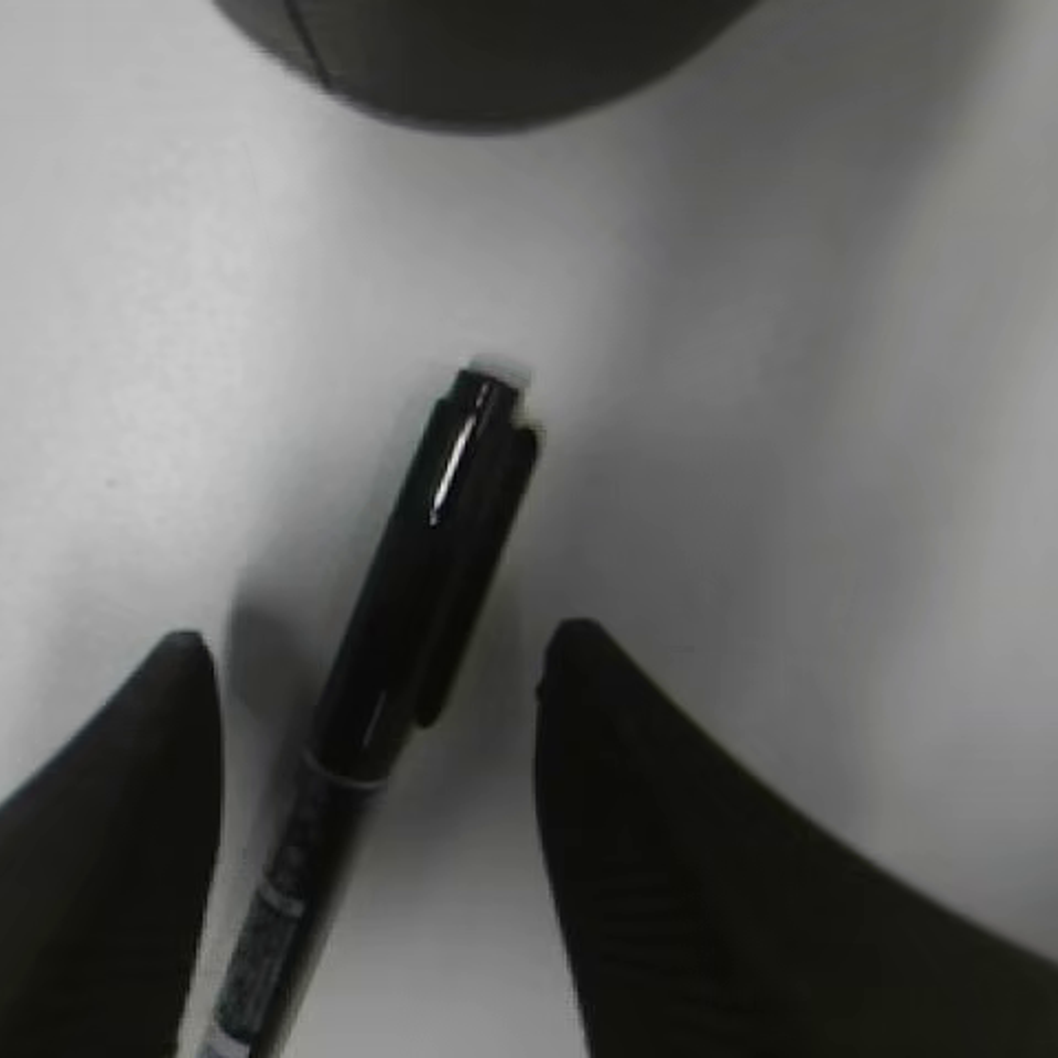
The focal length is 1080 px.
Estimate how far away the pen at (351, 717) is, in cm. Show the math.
Actual span ~ 1.2 cm
Opposite edges: (315, 704), (406, 739)
Span in pixels = sqrt((406 - 315)**2 + (739 - 704)**2) = 97 px
Depth = focal length * actual span / span in pixels = 1080 * 1.2 / 97 = 13.4 cm
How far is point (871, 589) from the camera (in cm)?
12.9
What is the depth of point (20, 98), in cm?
12.0
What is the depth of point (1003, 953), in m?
0.06
